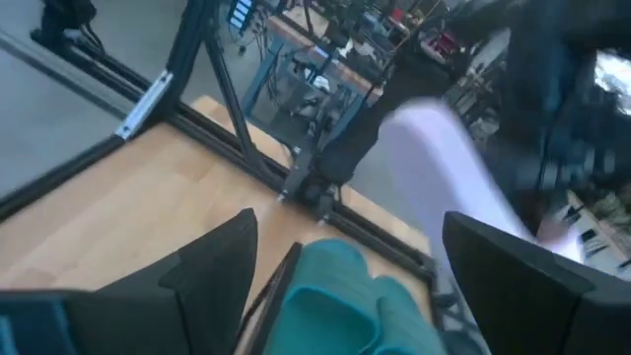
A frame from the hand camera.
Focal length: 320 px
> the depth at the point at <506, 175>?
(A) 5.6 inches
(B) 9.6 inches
B
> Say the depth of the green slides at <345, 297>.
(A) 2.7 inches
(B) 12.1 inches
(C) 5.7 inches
B
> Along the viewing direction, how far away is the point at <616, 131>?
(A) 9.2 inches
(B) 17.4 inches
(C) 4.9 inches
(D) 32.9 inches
A
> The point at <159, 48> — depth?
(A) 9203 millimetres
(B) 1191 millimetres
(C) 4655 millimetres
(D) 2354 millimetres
D
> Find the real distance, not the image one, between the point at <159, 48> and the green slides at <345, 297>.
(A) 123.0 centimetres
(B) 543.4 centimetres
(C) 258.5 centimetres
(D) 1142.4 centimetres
C
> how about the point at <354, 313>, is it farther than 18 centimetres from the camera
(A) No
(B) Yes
B
